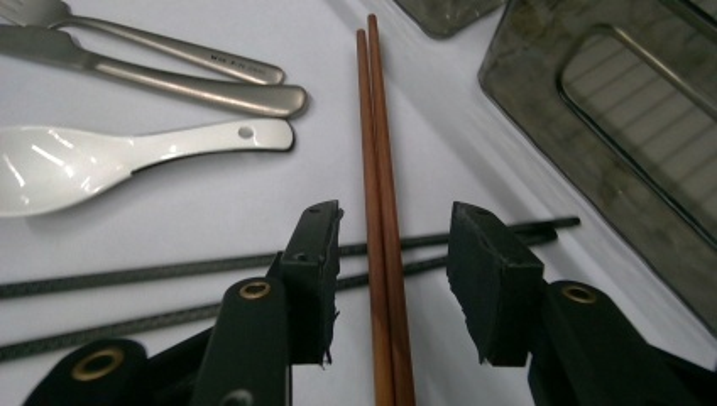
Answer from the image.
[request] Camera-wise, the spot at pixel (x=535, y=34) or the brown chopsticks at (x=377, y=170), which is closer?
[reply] spot at pixel (x=535, y=34)
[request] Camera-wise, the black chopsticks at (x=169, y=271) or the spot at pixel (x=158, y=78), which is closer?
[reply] black chopsticks at (x=169, y=271)
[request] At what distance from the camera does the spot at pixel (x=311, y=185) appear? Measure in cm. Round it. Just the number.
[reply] 16
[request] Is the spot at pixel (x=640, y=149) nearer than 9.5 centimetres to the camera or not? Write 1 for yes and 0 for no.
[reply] 0
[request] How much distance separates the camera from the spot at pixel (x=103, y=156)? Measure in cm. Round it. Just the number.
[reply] 16
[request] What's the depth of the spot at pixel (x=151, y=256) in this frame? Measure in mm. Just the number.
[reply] 150
